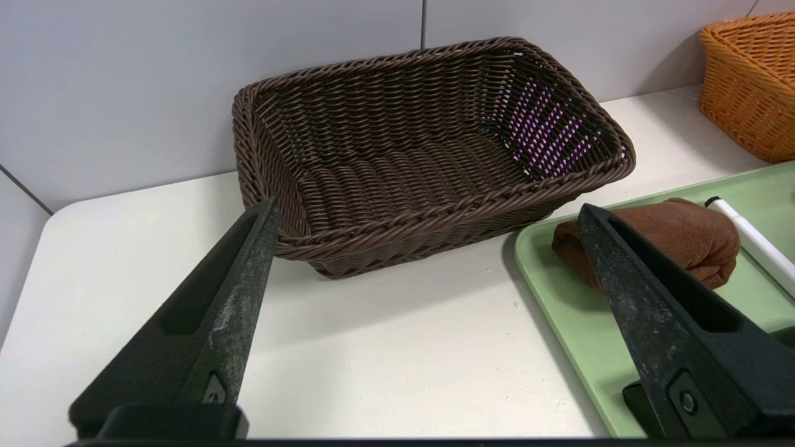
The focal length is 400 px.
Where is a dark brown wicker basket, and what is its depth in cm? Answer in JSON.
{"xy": [428, 154], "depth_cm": 43.5}
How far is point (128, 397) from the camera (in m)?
0.061
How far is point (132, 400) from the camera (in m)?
0.060
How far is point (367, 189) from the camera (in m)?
0.402
